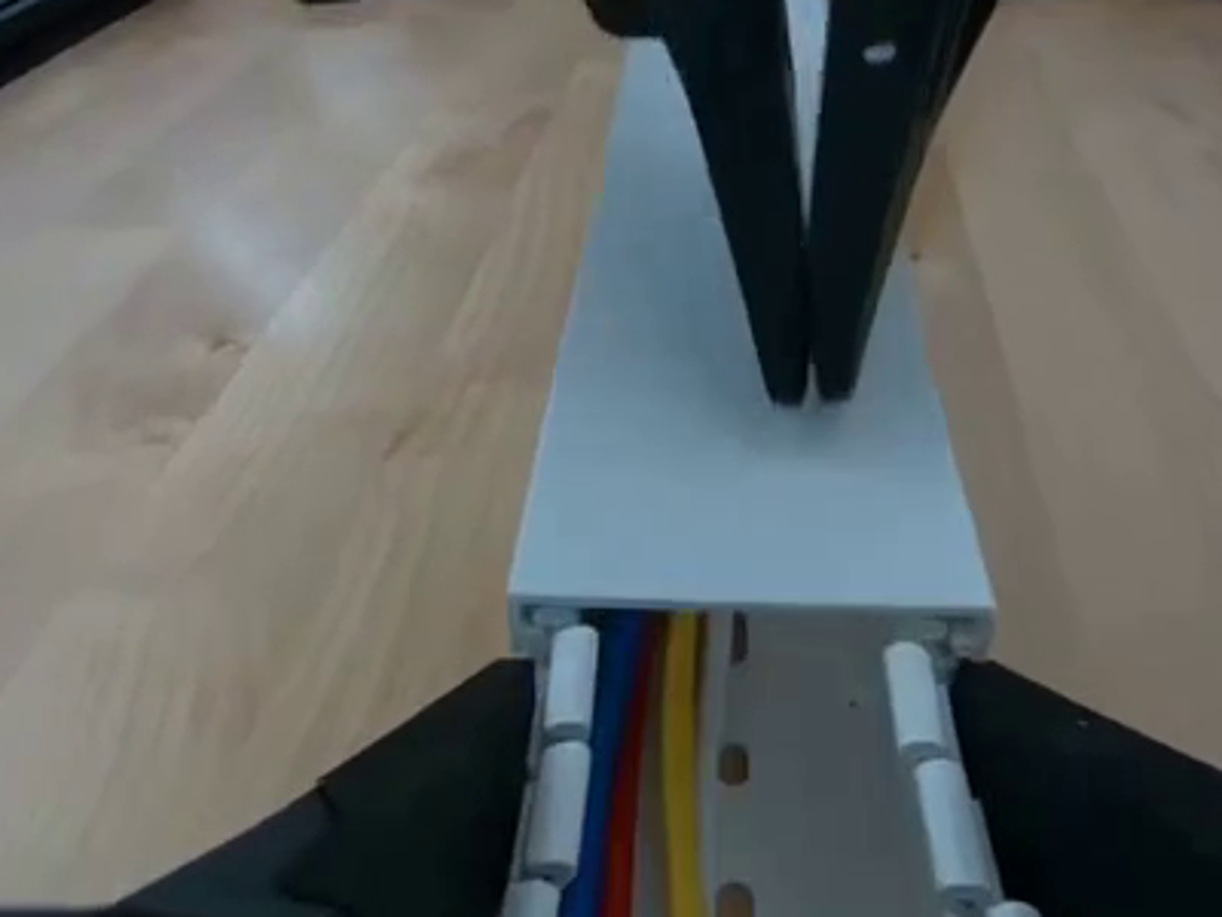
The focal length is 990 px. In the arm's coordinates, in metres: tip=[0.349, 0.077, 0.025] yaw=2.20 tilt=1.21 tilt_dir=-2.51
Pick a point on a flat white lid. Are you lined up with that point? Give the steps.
Flat white lid: at (746, 432)
Where the gripper would land if lowered straight down: (751, 704)
Offset right in the image ≈ 0.001 m
Offset up in the image ≈ 0.027 m
Image right, in the arm's axes = (cos(yaw), sin(yaw)) = (cos(2.20), sin(2.20)) = (-0.589, 0.808)
Image up, in the arm's axes = (-sin(yaw), cos(yaw)) = (-0.808, -0.589)
Move = offset right × image right + offset up × image up = 0.001 × (-0.589, 0.808) + 0.027 × (-0.808, -0.589) = (-0.022, -0.015) m
Target = tip + move = (0.349, 0.077) + (-0.022, -0.015) = (0.327, 0.062) m
Length of the move = √((-0.022)² + (-0.015)²) = 0.027 m
Lined up (within 0.02 m)? 0.027 ≥ 0.02, so no
